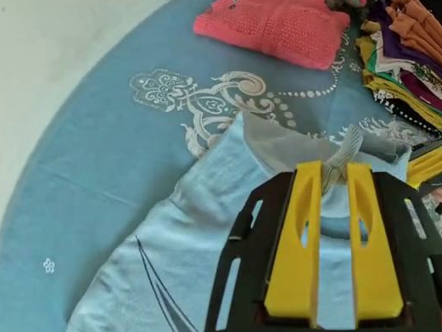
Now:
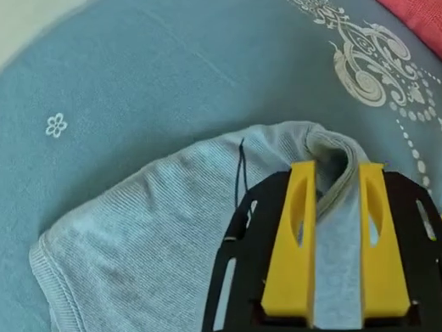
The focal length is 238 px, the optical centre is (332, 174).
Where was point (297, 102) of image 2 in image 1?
[164, 193]
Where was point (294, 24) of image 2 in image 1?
[151, 124]
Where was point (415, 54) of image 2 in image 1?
[272, 81]
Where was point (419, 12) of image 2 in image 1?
[263, 40]
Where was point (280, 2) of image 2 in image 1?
[138, 108]
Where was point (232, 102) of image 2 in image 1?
[126, 213]
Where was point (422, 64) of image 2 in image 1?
[280, 87]
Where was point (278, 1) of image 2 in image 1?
[136, 107]
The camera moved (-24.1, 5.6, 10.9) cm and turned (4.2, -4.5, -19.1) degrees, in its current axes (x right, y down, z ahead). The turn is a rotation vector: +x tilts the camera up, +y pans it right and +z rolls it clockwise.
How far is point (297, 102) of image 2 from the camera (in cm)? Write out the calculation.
In image 1: (164, 193)
Lens distortion: too large to triangulate
Estimated depth ≈ 29.9 cm
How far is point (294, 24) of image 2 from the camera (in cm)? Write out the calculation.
In image 1: (151, 124)
Lens distortion: too large to triangulate
Estimated depth ≈ 34.5 cm
